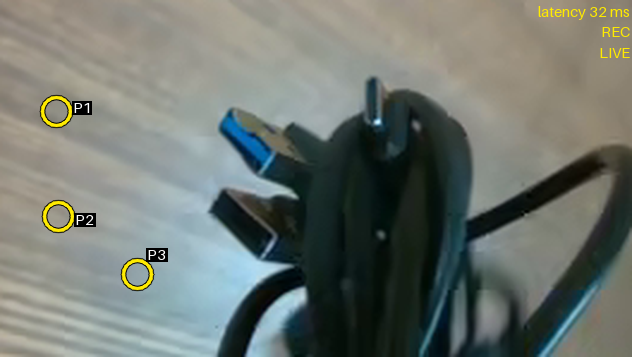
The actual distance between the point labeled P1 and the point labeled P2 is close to 0.033 meters.
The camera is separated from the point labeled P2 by 0.250 meters.
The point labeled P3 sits 0.270 meters from the camera.
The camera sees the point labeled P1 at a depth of 0.244 meters.
